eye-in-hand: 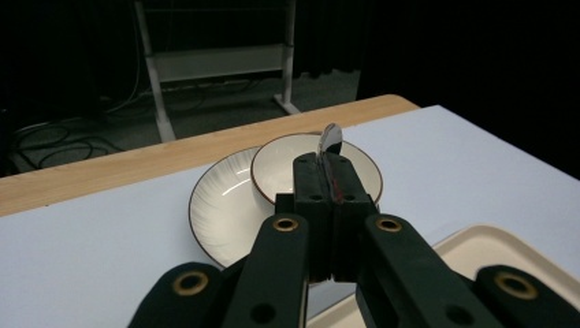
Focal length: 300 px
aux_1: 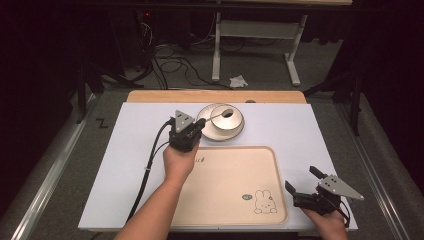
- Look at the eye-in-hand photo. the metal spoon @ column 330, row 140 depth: 17.3 cm.
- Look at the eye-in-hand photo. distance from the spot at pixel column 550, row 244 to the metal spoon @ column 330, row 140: 29.7 cm.
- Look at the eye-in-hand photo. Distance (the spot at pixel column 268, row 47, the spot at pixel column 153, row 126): 78.9 cm.
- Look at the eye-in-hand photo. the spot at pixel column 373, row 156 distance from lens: 40.5 cm.
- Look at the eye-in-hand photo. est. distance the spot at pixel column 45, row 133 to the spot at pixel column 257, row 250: 194.3 cm.
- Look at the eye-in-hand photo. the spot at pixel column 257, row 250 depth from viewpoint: 6.3 cm.
